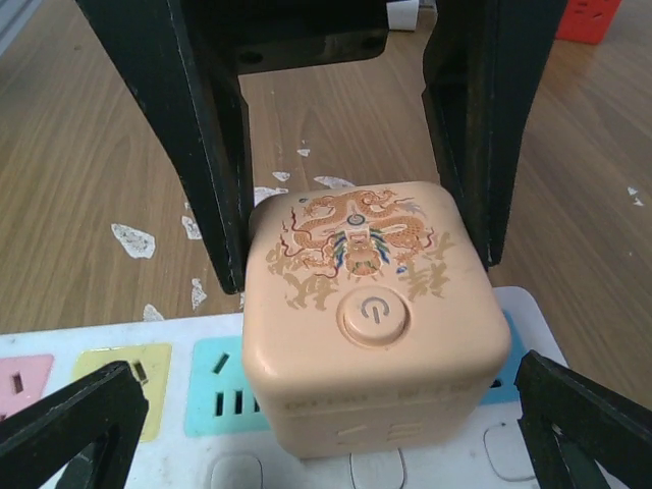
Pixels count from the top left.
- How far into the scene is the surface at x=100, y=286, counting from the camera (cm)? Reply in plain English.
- Its depth is about 19.8 centimetres.
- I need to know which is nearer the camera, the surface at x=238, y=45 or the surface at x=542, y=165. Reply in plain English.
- That's the surface at x=238, y=45.
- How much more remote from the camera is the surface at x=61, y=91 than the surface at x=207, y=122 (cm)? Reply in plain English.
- 24.1 centimetres, approximately.
